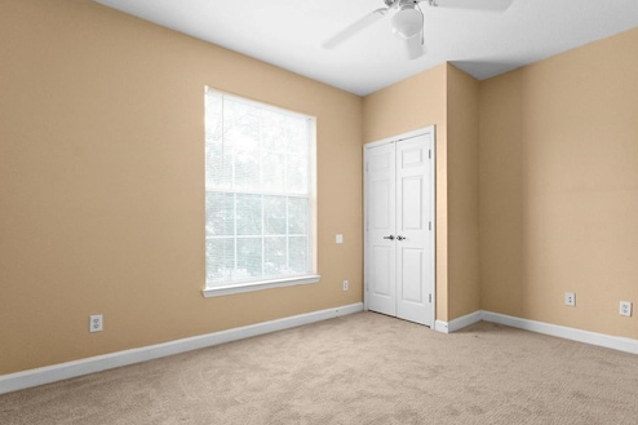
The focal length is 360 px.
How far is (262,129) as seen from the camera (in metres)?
3.93

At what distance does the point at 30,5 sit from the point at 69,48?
307 mm

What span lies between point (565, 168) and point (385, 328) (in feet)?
8.05

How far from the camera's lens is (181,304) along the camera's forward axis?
3207 millimetres

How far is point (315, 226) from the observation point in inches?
167

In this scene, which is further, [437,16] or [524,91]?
[524,91]

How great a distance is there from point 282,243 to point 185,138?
1.45 metres

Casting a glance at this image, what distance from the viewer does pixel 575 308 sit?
3265 millimetres

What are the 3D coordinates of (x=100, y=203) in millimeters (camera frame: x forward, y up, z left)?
(2882, 60, 1671)

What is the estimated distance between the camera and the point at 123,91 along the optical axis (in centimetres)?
304

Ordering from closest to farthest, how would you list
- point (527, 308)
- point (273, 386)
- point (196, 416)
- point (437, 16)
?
point (196, 416), point (273, 386), point (437, 16), point (527, 308)

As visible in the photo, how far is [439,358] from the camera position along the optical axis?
2.87 meters

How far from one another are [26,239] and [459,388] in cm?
313

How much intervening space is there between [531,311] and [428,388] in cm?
199

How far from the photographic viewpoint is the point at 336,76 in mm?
4206

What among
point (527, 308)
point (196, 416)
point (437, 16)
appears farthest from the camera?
point (527, 308)

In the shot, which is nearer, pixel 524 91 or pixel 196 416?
pixel 196 416

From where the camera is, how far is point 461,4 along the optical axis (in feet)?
7.01

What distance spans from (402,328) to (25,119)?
3.65m

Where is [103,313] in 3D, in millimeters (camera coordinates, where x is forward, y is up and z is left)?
(2841, -787, 1648)

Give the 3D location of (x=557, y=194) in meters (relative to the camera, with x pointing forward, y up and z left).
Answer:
(3.48, 0.18, -2.43)

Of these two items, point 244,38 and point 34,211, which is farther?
point 244,38

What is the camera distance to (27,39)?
2.69m
